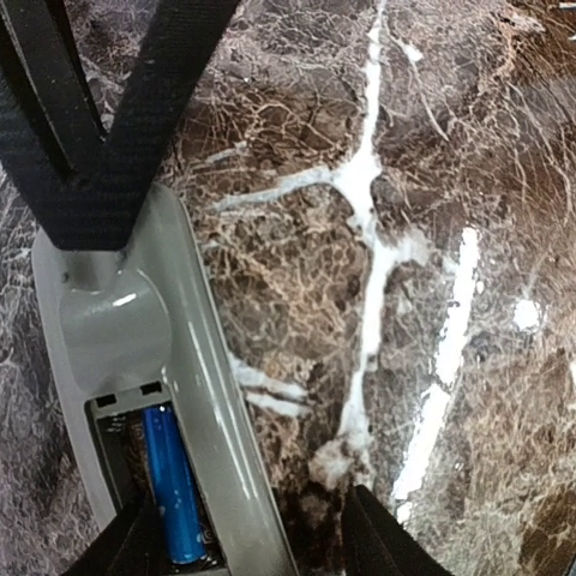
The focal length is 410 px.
You point straight at the remote control at (111, 325) after moving 3.5 cm left and 3.9 cm up.
In the end effector's own frame, reaching the seated battery at (171, 486) takes a move of 2.0 cm left, 0.6 cm up and 0.1 cm forward.
